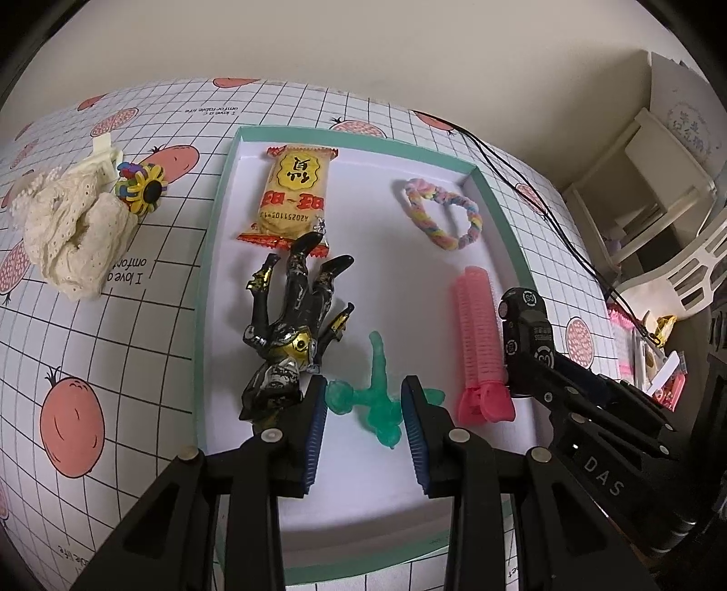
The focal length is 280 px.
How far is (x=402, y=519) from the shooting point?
0.420 ft

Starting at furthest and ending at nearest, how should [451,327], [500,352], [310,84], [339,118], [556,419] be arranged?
[310,84]
[339,118]
[451,327]
[500,352]
[556,419]

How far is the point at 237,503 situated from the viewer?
50 mm

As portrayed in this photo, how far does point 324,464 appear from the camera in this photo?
13.1 centimetres

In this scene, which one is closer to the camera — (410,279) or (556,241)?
(410,279)

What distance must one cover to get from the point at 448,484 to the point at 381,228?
177mm

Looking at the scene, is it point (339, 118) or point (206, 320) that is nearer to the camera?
point (206, 320)

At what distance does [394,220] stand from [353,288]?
0.073 m

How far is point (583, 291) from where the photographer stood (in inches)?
11.07

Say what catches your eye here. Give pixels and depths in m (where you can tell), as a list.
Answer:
- sunflower hair tie [142,190]
- pink hair roller [479,344]: 0.159 m
- cream lace cloth [68,231]
- yellow snack pack [295,195]: 0.160 m
- black toy car [527,337]: 0.150 m

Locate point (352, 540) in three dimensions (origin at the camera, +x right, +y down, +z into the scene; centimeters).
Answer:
(-0.5, 12.5, 11.6)

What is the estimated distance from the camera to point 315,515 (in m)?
0.118

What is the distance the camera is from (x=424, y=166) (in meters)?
0.241

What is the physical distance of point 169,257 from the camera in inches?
5.87

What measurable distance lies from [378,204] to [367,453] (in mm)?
179

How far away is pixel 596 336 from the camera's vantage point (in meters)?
0.256

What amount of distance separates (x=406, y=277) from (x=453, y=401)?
8.9cm

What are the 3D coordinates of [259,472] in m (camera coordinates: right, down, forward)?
(-0.027, 0.042, 0.062)
